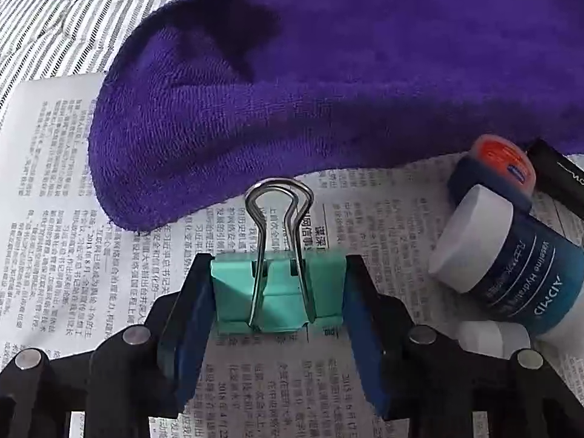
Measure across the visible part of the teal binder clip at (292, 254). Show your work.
Physical span ≈ 3.9 cm
Opposite edges: (216, 257), (343, 253)
Span in pixels = sqrt((343 - 216)^2 + (257 - 253)^2) = 127 px
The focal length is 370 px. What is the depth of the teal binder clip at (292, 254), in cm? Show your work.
Depth = focal length * physical span / span in pixels = 370 * 3.9 / 127 = 11.4 cm
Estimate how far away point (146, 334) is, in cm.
7.5
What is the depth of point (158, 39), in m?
0.129
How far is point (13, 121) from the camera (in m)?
0.157
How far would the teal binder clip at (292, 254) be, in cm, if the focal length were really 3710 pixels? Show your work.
Depth = focal length * physical span / span in pixels = 3710 * 3.9 / 127 = 113.9 cm
